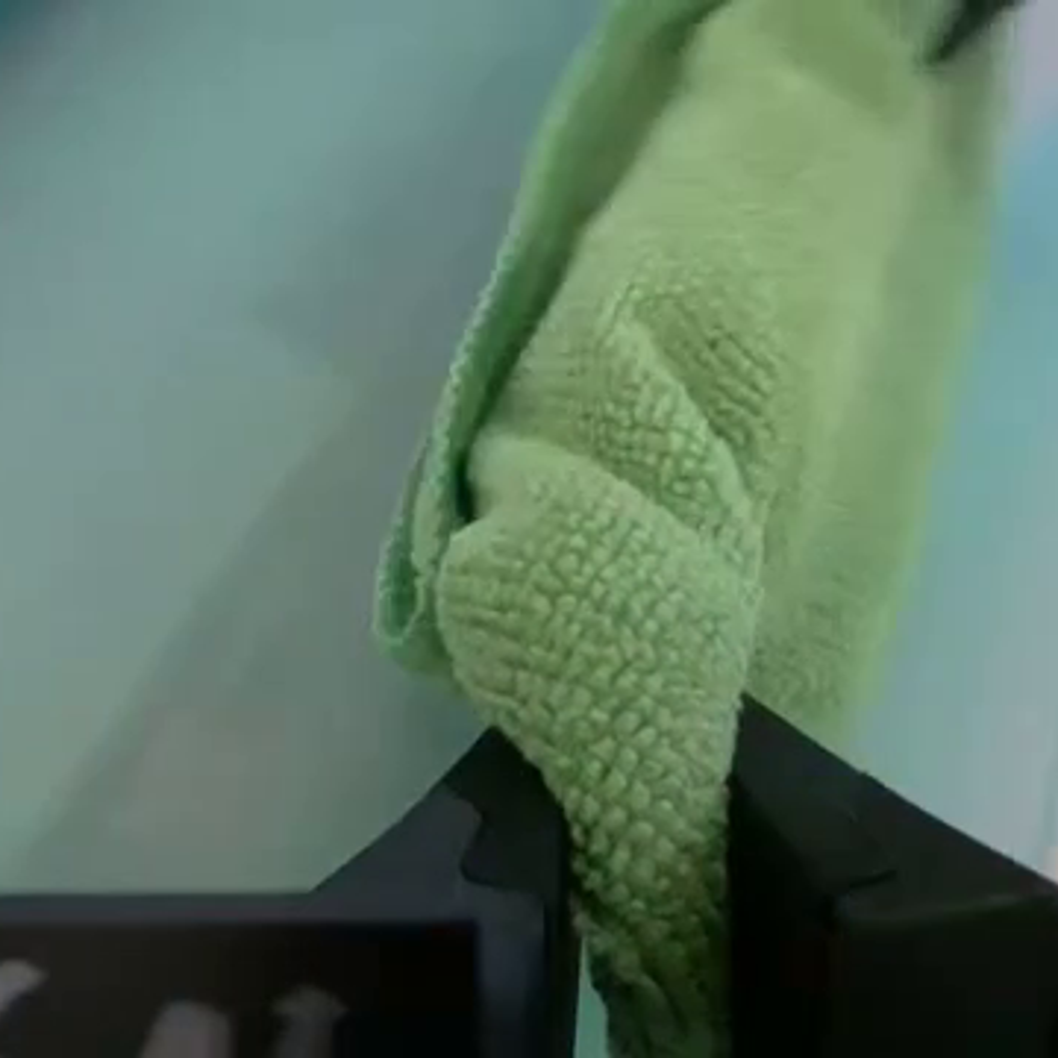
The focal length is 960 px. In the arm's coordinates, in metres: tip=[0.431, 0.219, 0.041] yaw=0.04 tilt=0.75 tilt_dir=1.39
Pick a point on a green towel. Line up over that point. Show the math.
Green towel: at (712, 442)
Going straight down, the gripper lands at: (616, 704)
Gap right in the image ≈ 0.004 m
Gap up in the image ≈ 0.022 m
Image right, in the arm's axes = (cos(yaw), sin(yaw)) = (cos(0.04), sin(0.04)) = (0.999, 0.040)
Image up, in the arm's axes = (-sin(yaw), cos(yaw)) = (-0.040, 0.999)
Move = gap right · image right + gap up · image up = 0.004 · (0.999, 0.040) + 0.022 · (-0.040, 0.999) = (0.003, 0.022) m
Target = tip + move = (0.431, 0.219) + (0.003, 0.022) = (0.434, 0.241) m
Length of the move = √(0.003² + 0.022²) = 0.022 m
Lined up before the move (within 0.02 m)? 0.022 ≥ 0.02, so no
